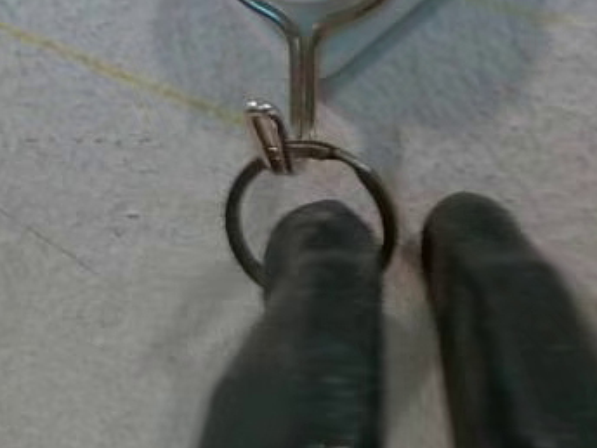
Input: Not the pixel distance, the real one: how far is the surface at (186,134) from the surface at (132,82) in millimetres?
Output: 13 mm
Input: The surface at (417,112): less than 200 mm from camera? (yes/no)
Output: Yes
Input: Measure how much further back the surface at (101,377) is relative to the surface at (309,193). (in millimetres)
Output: 41 mm
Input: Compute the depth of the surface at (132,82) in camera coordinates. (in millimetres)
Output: 118 mm
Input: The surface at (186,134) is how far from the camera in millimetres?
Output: 118 mm
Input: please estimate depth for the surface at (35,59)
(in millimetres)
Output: 125 mm
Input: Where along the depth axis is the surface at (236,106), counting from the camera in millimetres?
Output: 111 mm
